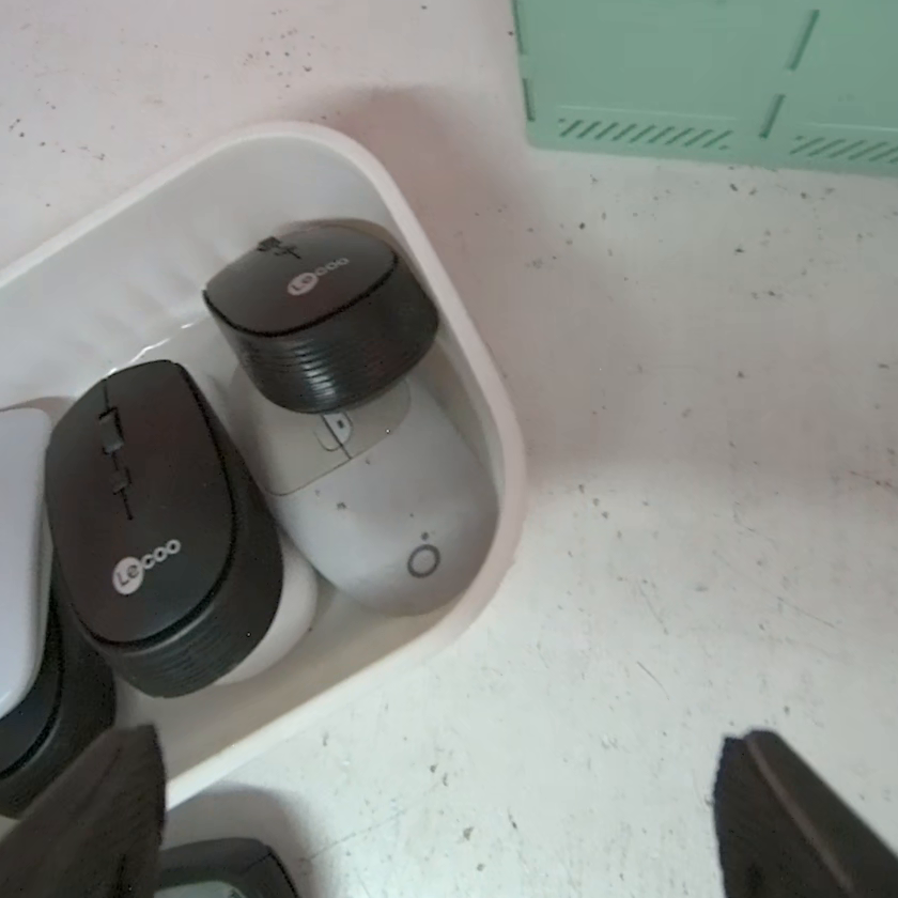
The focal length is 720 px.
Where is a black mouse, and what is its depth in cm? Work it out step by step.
Pixel: (156, 507)
Opposite edges: (76, 402), (234, 665)
Size in pixels = sqrt((234 - 76)^2 + (665 - 402)^2) = 307 px
True size: about 9.9 cm
Depth = focal length * true size / size in pixels = 720 * 9.9 / 307 = 23.2 cm
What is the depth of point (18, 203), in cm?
32.7
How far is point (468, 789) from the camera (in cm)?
23.4
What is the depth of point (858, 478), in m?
0.234
